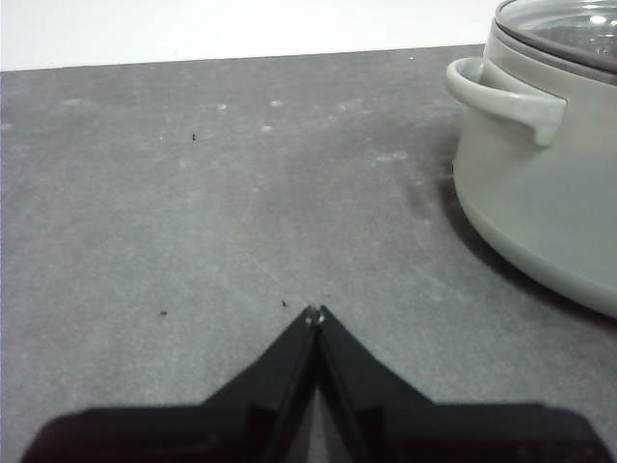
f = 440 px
Input: How far off is the bare table located at 192,211 from whoever took this picture? A rough figure will do. Spell it out.
Output: three hundred fifty-six millimetres
Input: Can you tell how far pixel 442,102 is from the camera? A rough figure will do. Spell it out.
Output: five hundred thirty-seven millimetres
Input: what is distance of pixel 170,266 to the camera
A rough figure will do. Spell it out.
Output: three hundred four millimetres
Input: Seen from the camera, which is farther off, pixel 541,263 or pixel 579,177?
Output: pixel 541,263
Input: Say whether pixel 452,75 is located less than 100 millimetres from the camera that shot this. (yes/no)
Output: no
Input: 120 millimetres: is pixel 489,398 farther than that from the camera? (yes/no)
Output: yes
Input: From this vantage point, how far off is pixel 549,225? A rough figure will do. Spell it out.
Output: two hundred thirty-seven millimetres
